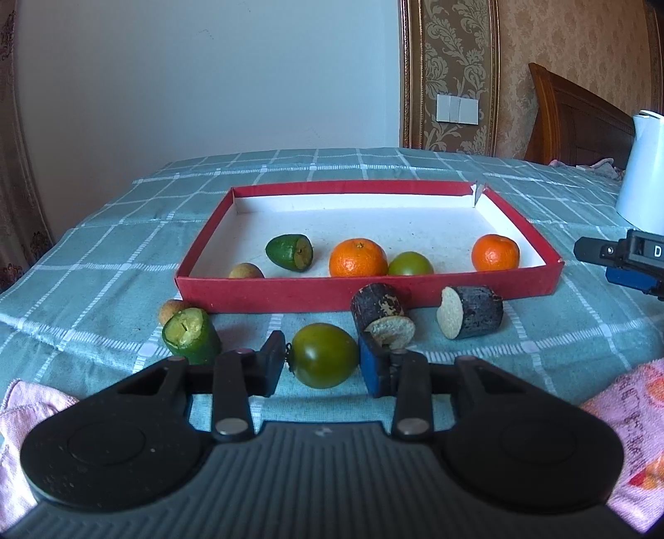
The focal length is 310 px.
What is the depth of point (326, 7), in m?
0.663
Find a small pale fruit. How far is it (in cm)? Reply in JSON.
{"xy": [245, 270], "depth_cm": 22.1}
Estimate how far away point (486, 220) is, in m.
0.345
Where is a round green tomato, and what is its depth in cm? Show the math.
Location: (323, 356)
Edge pixels: (294, 336), (350, 375)
Apparent size = √((350 - 294)² + (375 - 336)²) = 68 px
Physical size ≈ 3.2 cm
Distance from the camera = focal length × physical size / apparent size = 310 × 3.2 / 68 = 14.6 cm
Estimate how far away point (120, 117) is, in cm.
70.1
